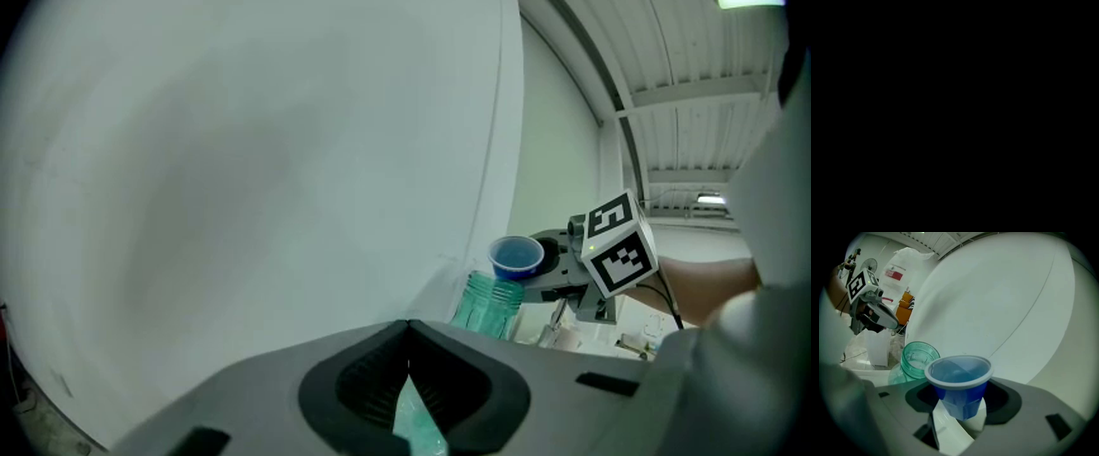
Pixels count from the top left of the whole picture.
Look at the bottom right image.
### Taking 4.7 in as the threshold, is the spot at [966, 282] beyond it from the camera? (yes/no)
Yes.

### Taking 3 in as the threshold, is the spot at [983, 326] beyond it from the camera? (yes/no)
Yes.

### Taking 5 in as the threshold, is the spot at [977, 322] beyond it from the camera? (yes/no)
Yes.

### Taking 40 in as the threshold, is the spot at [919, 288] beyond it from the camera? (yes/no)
Yes.

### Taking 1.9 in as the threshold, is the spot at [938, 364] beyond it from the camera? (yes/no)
Yes.

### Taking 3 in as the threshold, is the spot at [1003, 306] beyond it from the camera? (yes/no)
Yes.

